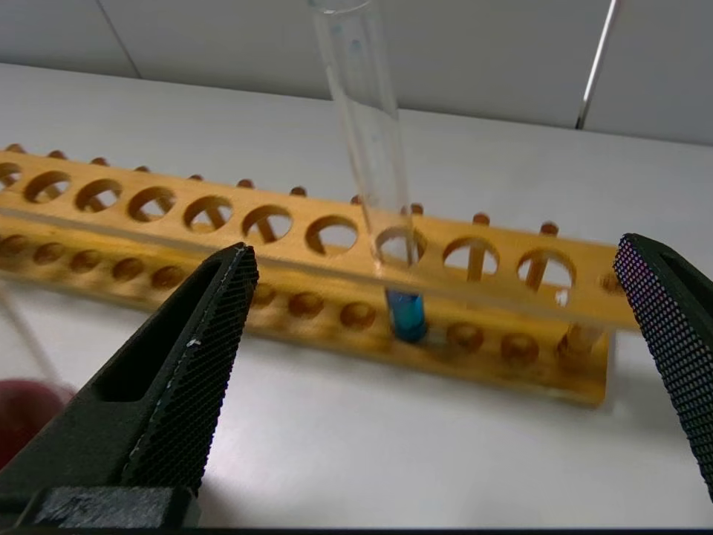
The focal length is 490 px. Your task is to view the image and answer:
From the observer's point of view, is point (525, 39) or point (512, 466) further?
point (525, 39)

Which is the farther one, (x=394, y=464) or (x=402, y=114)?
(x=402, y=114)

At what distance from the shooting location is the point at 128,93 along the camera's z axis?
450 millimetres

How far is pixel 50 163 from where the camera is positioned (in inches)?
10.05

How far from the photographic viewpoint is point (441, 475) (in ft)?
0.741

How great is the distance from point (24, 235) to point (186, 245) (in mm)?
182

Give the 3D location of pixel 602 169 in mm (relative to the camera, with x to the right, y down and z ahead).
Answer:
(174, -69, 327)

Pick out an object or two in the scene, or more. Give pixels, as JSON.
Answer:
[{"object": "thin clear blue-bottomed test tube", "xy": [379, 186]}]

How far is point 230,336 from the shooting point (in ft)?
0.359

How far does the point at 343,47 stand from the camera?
12.5cm

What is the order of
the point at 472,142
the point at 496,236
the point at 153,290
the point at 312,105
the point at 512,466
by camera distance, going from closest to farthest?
the point at 496,236
the point at 512,466
the point at 153,290
the point at 472,142
the point at 312,105

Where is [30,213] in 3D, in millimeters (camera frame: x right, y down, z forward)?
(-152, -25, 239)

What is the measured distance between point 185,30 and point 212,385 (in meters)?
0.390

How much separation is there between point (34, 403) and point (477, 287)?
0.160 meters

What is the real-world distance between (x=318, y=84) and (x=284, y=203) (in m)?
0.221

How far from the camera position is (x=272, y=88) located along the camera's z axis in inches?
16.75

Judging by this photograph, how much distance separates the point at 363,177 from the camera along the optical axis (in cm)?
16.3

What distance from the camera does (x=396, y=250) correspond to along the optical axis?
0.190 metres
